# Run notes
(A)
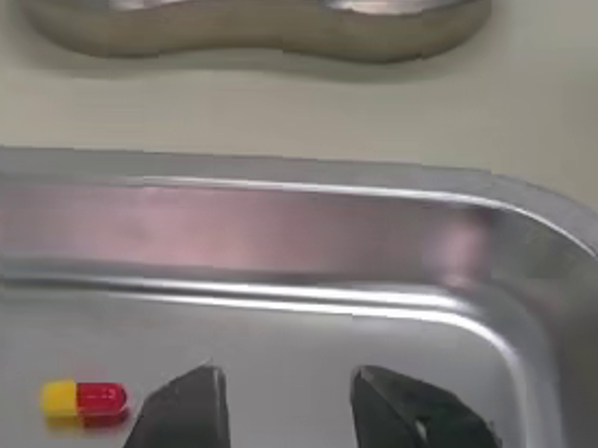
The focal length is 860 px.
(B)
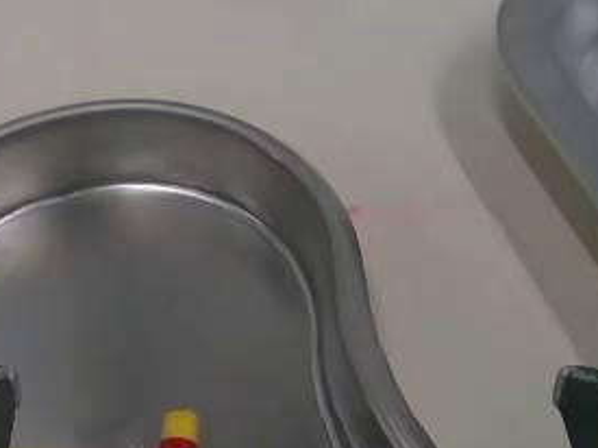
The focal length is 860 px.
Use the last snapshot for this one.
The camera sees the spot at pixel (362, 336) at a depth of 16 cm.
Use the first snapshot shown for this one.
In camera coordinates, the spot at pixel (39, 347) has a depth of 20 cm.
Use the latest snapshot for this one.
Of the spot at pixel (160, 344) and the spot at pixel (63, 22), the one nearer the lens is the spot at pixel (160, 344).
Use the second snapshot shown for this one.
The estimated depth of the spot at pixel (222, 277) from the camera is 18 cm.
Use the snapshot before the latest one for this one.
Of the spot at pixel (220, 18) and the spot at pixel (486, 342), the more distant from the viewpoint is the spot at pixel (220, 18).
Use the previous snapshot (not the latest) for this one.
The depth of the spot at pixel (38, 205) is 21 cm.
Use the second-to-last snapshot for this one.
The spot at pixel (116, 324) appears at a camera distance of 20 cm.
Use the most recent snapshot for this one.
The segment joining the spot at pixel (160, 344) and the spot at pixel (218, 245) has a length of 3 cm.
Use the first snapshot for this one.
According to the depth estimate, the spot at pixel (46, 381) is 19 cm from the camera.
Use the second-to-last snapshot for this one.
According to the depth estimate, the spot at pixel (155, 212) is 21 cm from the camera.
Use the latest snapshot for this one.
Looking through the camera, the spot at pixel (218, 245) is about 19 cm away.
